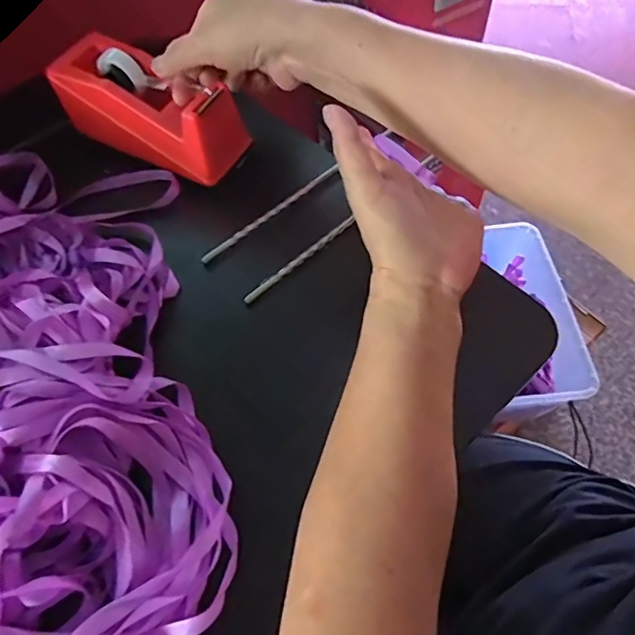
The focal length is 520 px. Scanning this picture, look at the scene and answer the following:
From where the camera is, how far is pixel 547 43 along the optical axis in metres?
1.786

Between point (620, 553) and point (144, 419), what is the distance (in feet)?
1.240

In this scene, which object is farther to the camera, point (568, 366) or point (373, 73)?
point (568, 366)

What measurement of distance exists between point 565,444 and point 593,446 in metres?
0.055

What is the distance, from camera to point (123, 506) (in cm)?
27.5

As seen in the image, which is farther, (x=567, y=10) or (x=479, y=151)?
(x=567, y=10)

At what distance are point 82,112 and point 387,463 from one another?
1.240ft

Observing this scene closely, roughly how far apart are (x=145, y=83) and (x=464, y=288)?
297 mm

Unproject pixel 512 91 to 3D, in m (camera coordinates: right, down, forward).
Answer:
(0.106, -0.123, 0.285)

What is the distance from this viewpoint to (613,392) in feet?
3.691

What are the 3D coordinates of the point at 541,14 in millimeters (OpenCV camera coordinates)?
(767, -1037, 1787)

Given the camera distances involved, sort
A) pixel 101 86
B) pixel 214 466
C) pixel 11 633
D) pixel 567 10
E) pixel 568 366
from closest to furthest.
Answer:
pixel 11 633 → pixel 214 466 → pixel 101 86 → pixel 568 366 → pixel 567 10

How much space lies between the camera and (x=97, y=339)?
1.045 feet

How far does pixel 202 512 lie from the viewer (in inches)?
11.53

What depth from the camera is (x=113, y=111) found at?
16.15 inches

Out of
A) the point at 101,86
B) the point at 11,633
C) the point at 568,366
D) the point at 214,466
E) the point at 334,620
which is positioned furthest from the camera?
the point at 568,366

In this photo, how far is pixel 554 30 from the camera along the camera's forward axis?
1803mm

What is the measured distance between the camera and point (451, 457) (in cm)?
27.9

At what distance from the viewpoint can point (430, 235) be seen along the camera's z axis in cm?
30.7

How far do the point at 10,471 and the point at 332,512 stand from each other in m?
0.172

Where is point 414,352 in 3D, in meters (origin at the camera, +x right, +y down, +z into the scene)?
(0.051, 0.019, 0.277)

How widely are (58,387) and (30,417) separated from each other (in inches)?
0.80
